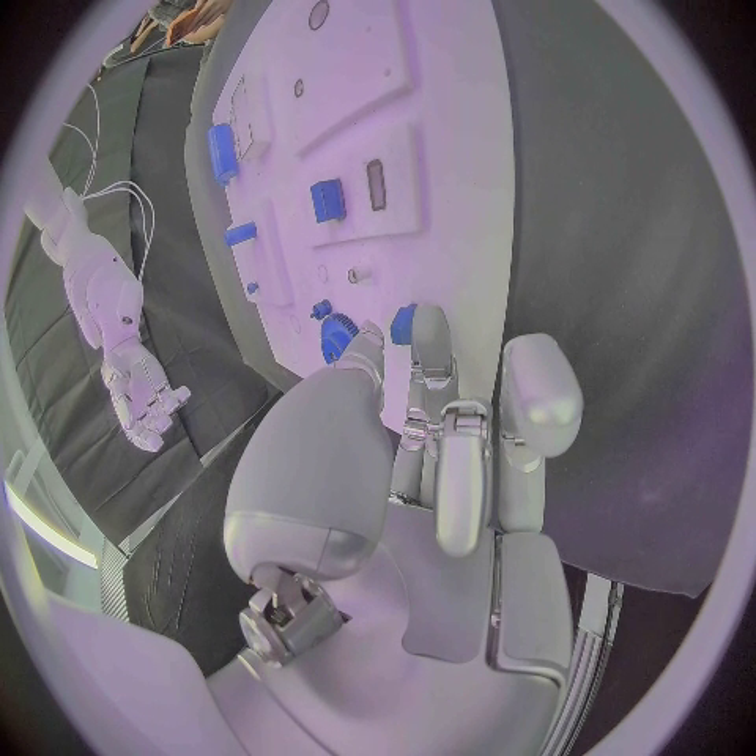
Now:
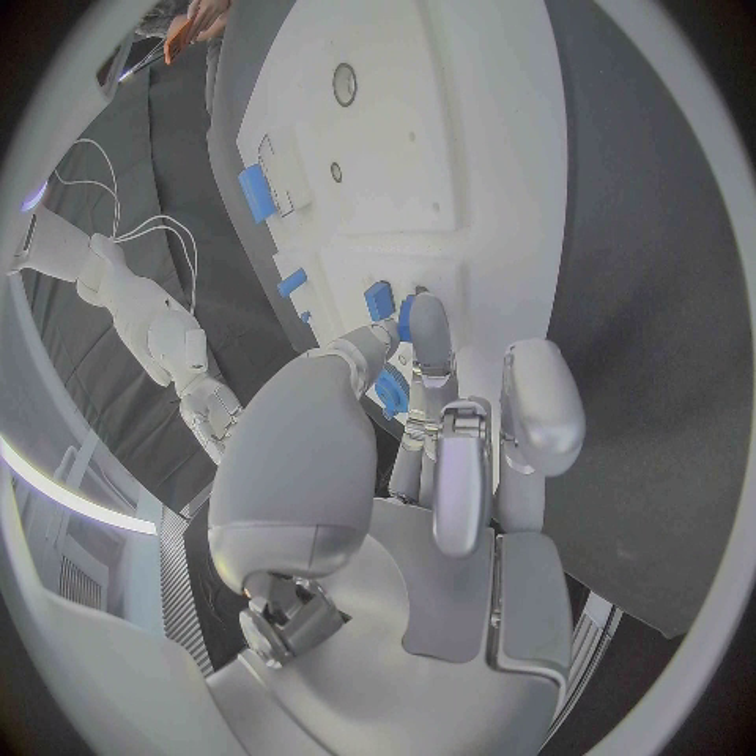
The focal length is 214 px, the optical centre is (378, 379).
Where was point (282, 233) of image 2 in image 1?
[239, 194]
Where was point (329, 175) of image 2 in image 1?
[292, 94]
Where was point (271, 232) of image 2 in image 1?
[228, 198]
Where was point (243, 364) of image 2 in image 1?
[192, 384]
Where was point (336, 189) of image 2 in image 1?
[296, 106]
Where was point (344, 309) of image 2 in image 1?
[291, 260]
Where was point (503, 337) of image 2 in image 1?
[466, 190]
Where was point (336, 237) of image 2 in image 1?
[290, 166]
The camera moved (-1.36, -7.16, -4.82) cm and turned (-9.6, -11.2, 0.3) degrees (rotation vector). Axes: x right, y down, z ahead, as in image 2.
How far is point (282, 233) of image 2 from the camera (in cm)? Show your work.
In image 1: (239, 194)
Lens distortion: too large to triangulate
Depth by eye ~ 27.1 cm
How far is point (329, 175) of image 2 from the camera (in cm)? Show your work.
In image 1: (292, 94)
Lens distortion: too large to triangulate
Depth by eye ~ 13.3 cm
